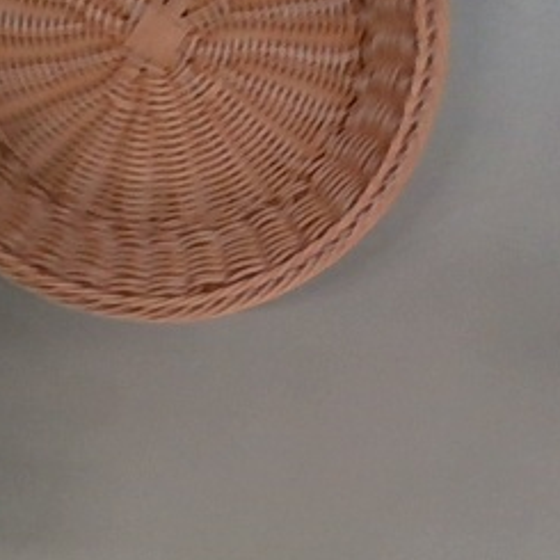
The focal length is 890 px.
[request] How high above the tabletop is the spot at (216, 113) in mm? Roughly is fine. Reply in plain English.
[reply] Its height is 15 millimetres.
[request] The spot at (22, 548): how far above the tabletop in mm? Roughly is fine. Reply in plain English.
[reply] Its height is 0 millimetres.
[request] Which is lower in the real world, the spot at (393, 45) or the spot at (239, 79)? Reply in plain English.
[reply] The spot at (239, 79) is lower.
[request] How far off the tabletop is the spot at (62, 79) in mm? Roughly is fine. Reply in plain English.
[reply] It's 15 millimetres up.
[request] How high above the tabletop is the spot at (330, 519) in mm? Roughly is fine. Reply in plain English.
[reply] Its height is 0 millimetres.
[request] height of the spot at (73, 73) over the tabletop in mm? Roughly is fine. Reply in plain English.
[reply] It's 15 millimetres up.
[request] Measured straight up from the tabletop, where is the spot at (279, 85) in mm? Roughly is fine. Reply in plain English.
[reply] Its height is 15 millimetres.
